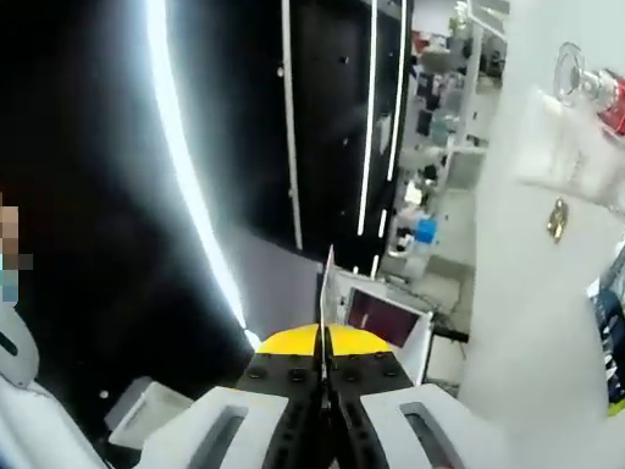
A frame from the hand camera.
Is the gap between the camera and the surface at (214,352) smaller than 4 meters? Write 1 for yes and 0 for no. 1
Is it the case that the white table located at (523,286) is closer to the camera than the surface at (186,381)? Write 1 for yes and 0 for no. 1
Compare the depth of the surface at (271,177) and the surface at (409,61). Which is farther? Probably the surface at (409,61).
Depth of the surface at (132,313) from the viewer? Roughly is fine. Roughly 1.8 meters.
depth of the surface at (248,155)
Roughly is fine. Somewhere near 2.7 meters.
